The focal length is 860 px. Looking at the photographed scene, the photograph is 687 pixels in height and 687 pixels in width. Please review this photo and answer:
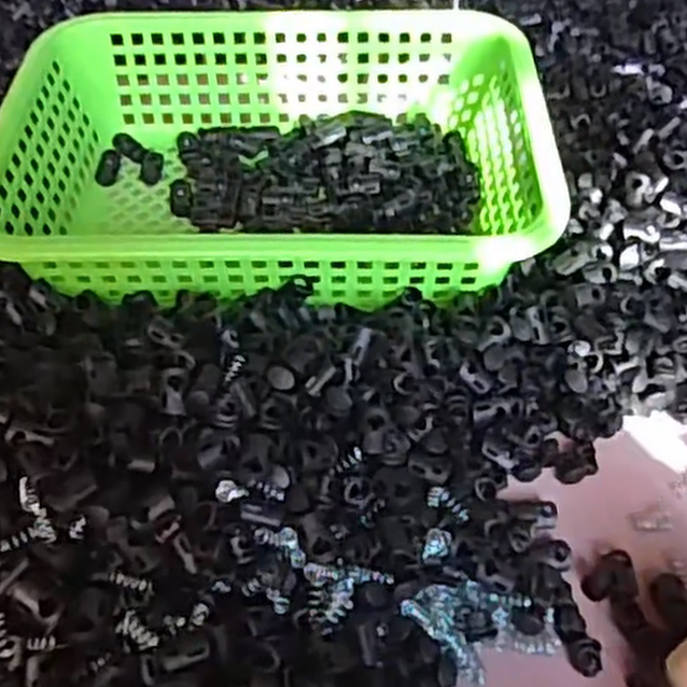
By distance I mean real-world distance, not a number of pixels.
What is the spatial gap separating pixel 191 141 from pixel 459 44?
0.606 ft

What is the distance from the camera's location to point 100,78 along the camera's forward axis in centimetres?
55.1

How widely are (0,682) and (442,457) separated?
0.199 meters

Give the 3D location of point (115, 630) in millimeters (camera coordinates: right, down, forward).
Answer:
(-88, 111, 338)

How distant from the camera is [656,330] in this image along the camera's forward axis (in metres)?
0.448

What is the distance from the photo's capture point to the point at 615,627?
0.371 meters

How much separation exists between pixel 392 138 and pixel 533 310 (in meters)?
0.174

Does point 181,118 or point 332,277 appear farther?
point 181,118

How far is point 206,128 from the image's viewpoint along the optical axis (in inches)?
22.62

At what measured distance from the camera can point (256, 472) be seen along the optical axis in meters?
0.358

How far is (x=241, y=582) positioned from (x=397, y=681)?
0.071 m

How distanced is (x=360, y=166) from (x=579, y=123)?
0.554 feet

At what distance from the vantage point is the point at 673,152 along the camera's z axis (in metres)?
0.534

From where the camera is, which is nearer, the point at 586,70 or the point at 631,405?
the point at 631,405

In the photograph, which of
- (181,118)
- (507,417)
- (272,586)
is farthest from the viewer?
(181,118)

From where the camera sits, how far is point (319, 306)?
44.7cm

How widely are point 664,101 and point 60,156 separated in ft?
1.299

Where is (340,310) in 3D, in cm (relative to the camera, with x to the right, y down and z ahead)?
(-0.1, -1.7, 44.8)

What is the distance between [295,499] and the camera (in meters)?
0.358

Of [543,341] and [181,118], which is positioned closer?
[543,341]

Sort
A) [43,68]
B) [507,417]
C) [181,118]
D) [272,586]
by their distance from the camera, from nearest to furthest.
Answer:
[272,586] < [507,417] < [43,68] < [181,118]

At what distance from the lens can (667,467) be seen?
42.3 cm

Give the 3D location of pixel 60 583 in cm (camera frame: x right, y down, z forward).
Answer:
(-10.9, 9.2, 33.7)
